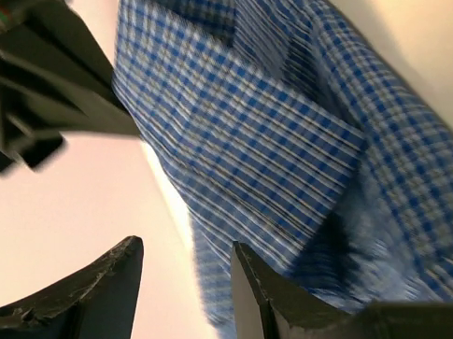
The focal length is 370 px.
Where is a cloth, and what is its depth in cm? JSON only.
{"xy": [300, 153], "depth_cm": 15.3}
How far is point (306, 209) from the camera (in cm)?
16.1
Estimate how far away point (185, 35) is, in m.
0.14
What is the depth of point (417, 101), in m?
0.14
